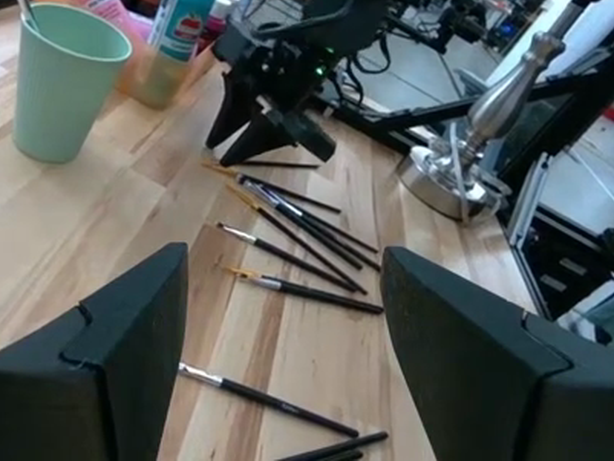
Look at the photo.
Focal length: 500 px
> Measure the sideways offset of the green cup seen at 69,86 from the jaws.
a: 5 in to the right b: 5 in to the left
b
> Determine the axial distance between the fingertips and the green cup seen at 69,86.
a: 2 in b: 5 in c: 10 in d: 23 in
c
